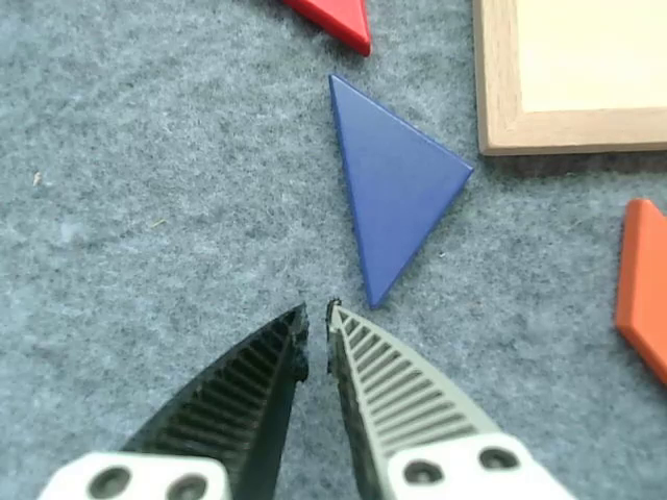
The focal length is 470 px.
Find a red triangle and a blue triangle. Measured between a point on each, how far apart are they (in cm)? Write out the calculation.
Red triangle: at (344, 18), depth ≈ 12.9 cm
Blue triangle: at (406, 179), depth ≈ 12.6 cm
Gap in the image plane ≈ 4.8 cm
Depth gap = 12.9 - 12.6 = 0.3 cm
Total distance = √(gap in the image plane² + depth gap²) = √(4.8² + 0.3²) = 4.8 cm
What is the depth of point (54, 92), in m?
0.141
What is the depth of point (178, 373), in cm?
13.4
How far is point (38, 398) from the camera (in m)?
0.135
